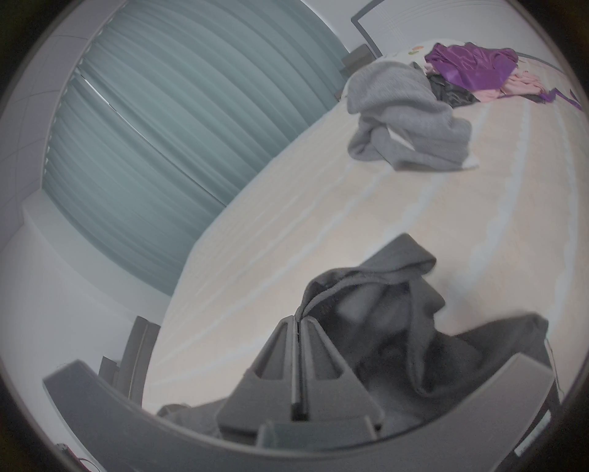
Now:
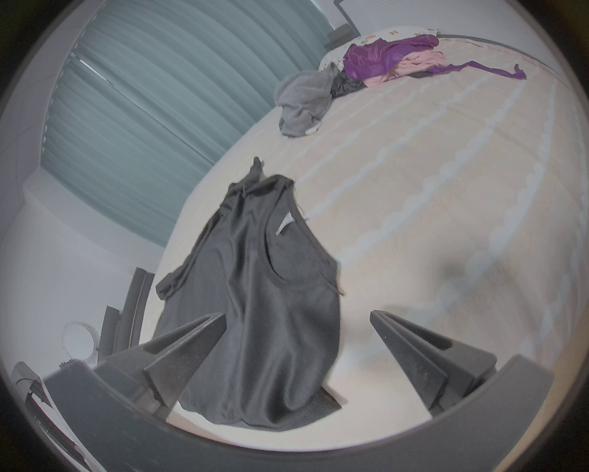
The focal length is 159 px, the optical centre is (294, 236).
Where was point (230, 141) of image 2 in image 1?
[244, 177]
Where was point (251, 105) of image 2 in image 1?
[266, 138]
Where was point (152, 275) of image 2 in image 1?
[156, 326]
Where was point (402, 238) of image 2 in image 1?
out of view
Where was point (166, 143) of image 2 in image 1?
[170, 180]
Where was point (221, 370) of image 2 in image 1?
out of view
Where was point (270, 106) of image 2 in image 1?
[289, 139]
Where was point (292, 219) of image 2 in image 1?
out of view
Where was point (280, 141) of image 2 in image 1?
[374, 176]
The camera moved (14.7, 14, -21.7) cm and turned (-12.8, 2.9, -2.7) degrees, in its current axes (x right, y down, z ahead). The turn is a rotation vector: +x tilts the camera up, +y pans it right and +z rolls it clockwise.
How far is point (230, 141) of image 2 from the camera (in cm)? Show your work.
In image 1: (244, 177)
Lens distortion: too large to triangulate
Depth by eye ≈ 131.0 cm
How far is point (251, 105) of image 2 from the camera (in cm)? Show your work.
In image 1: (266, 138)
Lens distortion: too large to triangulate
Depth by eye ≈ 111.9 cm
